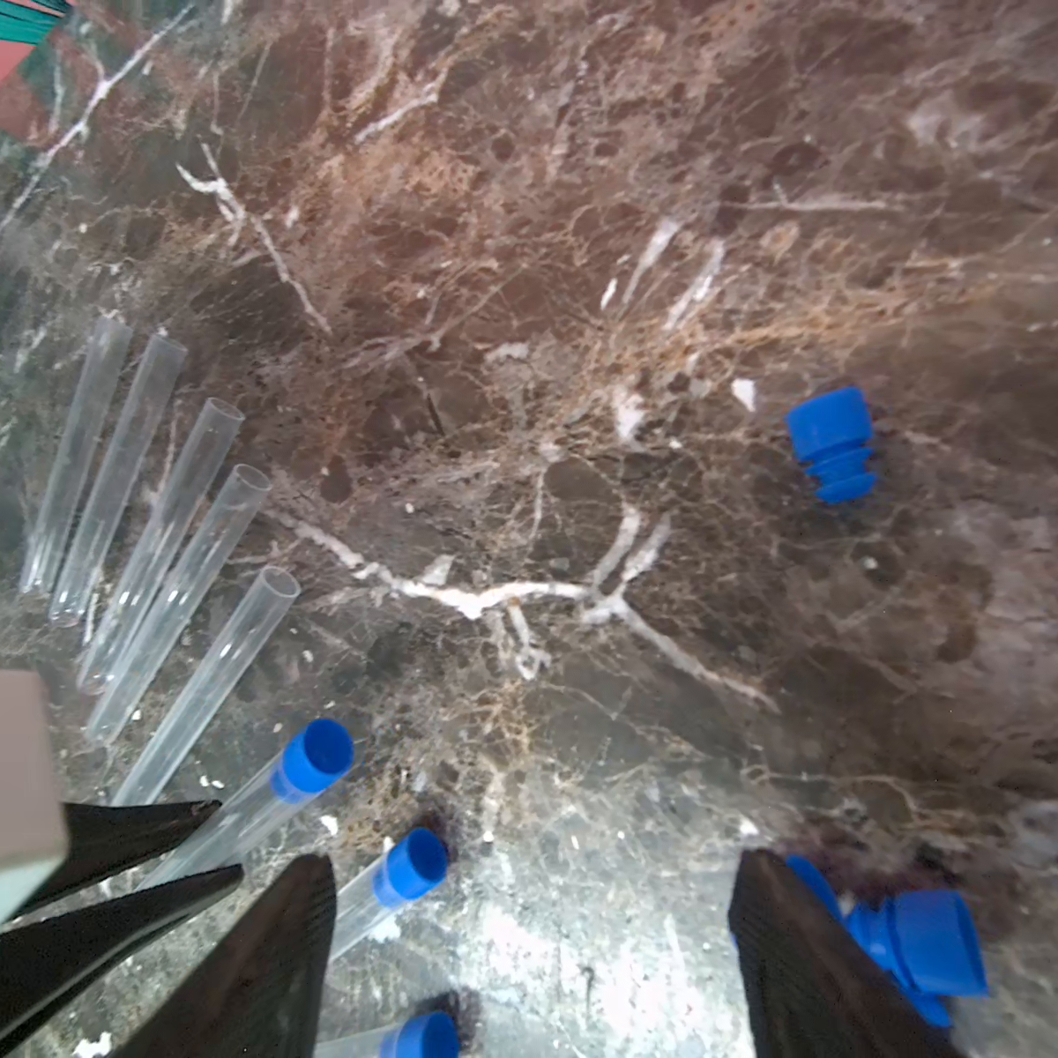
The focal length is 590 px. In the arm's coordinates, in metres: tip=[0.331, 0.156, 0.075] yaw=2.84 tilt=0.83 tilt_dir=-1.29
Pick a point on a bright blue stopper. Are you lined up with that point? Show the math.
Bright blue stopper: pixel (828, 424)
Going straight down, the gripper lands at: (656, 809)
Gap right in the image ~ 0.047 m
Gap up in the image ~ 0.078 m
Image right, in the arm's axes = (cos(yaw), sin(yaw)) = (cos(2.84), sin(2.84)) = (-0.955, 0.297)
Image up, in the arm's axes = (-sin(yaw), cos(yaw)) = (-0.297, -0.955)
Move = gap right * image right + gap up * image up = 0.047 * (-0.955, 0.297) + 0.078 * (-0.297, -0.955) = (-0.068, -0.061) m
Target = tip + move = (0.331, 0.156) + (-0.068, -0.061) = (0.263, 0.095) m
Length of the move = sqrt((-0.068)**2 + (-0.061)**2) = 0.091 m
Lined up (within 0.02 m)? 0.091 >= 0.02, so no
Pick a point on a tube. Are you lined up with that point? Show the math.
Tube: pixel (164, 358)
Going straight down, the gripper lands at: (656, 809)
Gap right in the image ~ -0.229 m
Gap up in the image ~ 0.168 m
Image right, in the arm's axes = (cos(yaw), sin(yaw)) = (cos(2.84), sin(2.84)) = (-0.955, 0.297)
Image up, in the arm's axes = (-sin(yaw), cos(yaw)) = (-0.297, -0.955)
Move = gap right * image right + gap up * image up = -0.229 * (-0.955, 0.297) + 0.168 * (-0.297, -0.955) = (0.169, -0.228) m
Target = tip + move = (0.331, 0.156) + (0.169, -0.228) = (0.500, -0.072) m
Length of the move = sqrt(0.169**2 + (-0.228)**2) = 0.284 m
Lined up (within 0.02 m)? 0.284 >= 0.02, so no
